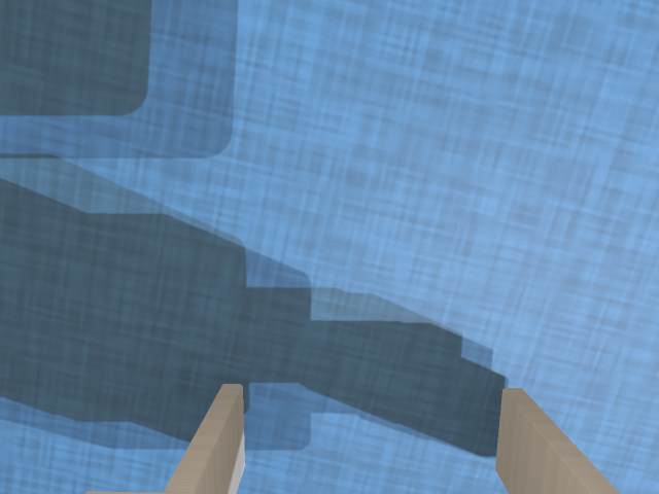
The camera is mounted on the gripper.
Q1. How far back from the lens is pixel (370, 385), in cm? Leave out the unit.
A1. 9

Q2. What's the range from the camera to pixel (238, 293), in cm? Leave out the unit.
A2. 9

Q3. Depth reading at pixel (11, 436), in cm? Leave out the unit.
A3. 10

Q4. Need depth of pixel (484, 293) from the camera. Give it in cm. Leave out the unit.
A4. 9

